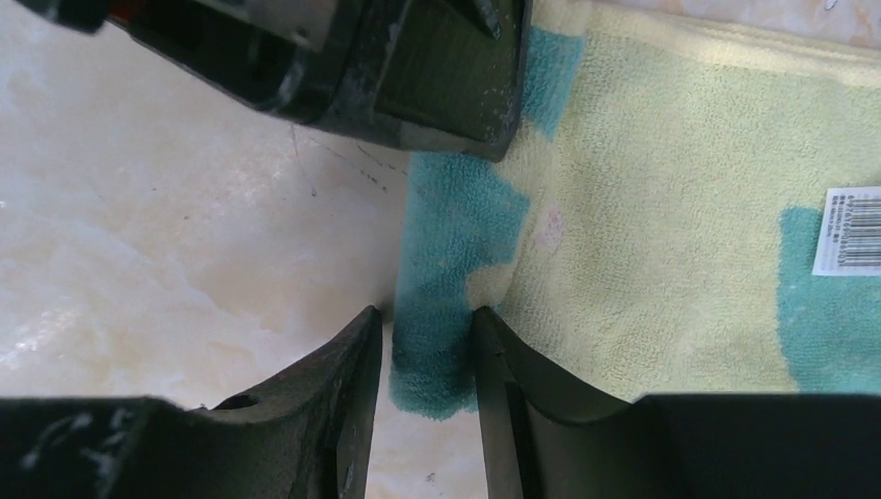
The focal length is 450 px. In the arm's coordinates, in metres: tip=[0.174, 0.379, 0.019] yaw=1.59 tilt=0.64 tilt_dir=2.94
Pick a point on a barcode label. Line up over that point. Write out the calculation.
Barcode label: at (849, 246)
Where the gripper would land: (428, 314)
Error right in the image ≈ 0.142 m
Error up in the image ≈ 0.022 m
Image right, in the arm's axes = (cos(yaw), sin(yaw)) = (cos(1.59), sin(1.59)) = (-0.019, 1.000)
Image up, in the arm's axes = (-sin(yaw), cos(yaw)) = (-1.000, -0.019)
Move = error right * image right + error up * image up = 0.142 * (-0.019, 1.000) + 0.022 * (-1.000, -0.019) = (-0.025, 0.142) m
New position = tip + move = (0.174, 0.379) + (-0.025, 0.142) = (0.149, 0.521) m
Length of the move = sqrt((-0.025)^2 + 0.142^2) = 0.144 m
Already lined up (within 0.02 m)? 0.144 >= 0.02, so no
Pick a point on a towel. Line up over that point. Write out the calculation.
Towel: at (632, 234)
Where the gripper would land: (428, 314)
Error right in the image ≈ 0.067 m
Error up in the image ≈ 0.027 m
Image right, in the arm's axes = (cos(yaw), sin(yaw)) = (cos(1.59), sin(1.59)) = (-0.019, 1.000)
Image up, in the arm's axes = (-sin(yaw), cos(yaw)) = (-1.000, -0.019)
Move = error right * image right + error up * image up = 0.067 * (-0.019, 1.000) + 0.027 * (-1.000, -0.019) = (-0.028, 0.066) m
New position = tip + move = (0.174, 0.379) + (-0.028, 0.066) = (0.146, 0.445) m
Length of the move = sqrt((-0.028)^2 + 0.066^2) = 0.072 m
Already lined up (within 0.02 m)? 0.072 >= 0.02, so no
